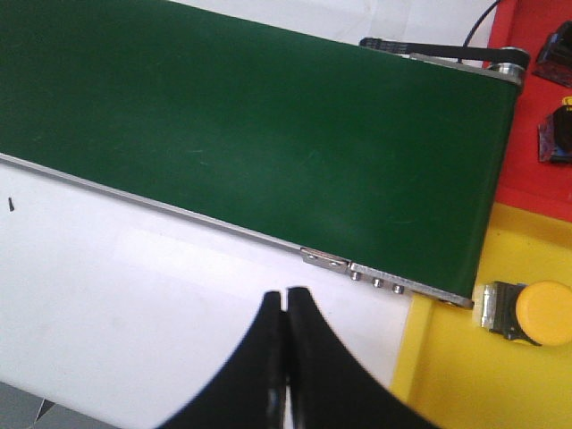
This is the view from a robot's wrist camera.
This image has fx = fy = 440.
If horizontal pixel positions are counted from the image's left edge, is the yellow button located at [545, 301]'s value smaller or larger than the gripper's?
larger
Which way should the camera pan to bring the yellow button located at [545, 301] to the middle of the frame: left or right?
right
